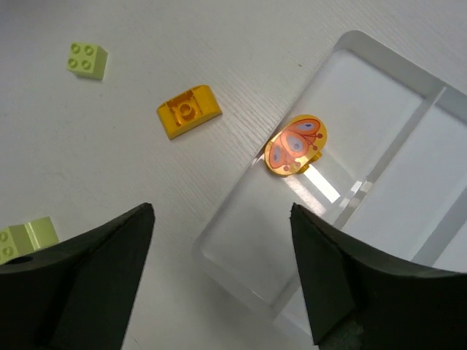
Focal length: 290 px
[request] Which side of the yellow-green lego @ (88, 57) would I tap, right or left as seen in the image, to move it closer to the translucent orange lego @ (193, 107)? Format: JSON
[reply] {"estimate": "left"}
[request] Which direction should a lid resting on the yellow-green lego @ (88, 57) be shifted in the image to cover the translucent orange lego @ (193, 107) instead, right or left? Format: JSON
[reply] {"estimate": "right"}
